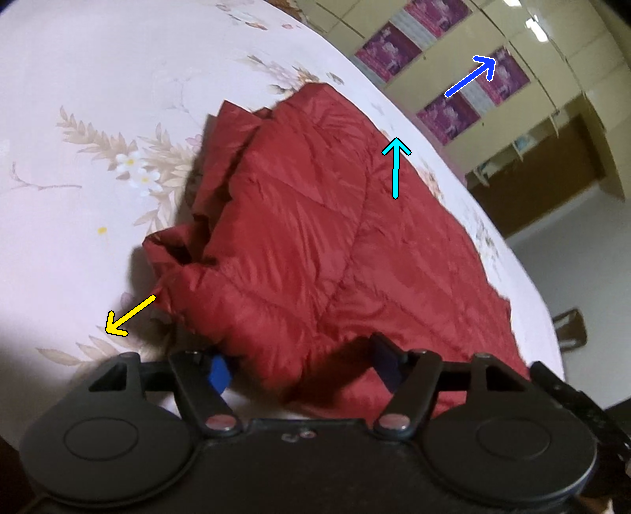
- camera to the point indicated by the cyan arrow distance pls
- 0.52 m
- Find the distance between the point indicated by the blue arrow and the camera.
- 1.53 m
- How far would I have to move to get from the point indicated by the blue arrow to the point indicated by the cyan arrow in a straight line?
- 2.12 m
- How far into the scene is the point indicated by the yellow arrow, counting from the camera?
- 0.12 m
